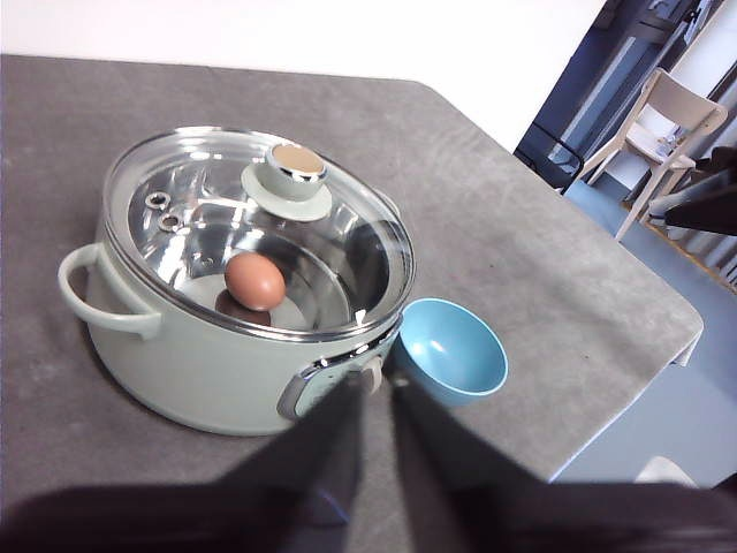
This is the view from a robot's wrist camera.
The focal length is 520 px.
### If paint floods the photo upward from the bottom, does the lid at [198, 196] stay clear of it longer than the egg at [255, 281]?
Yes

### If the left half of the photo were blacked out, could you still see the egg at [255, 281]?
No

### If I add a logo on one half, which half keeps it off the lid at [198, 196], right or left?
Right

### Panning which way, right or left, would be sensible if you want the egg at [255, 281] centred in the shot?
Left

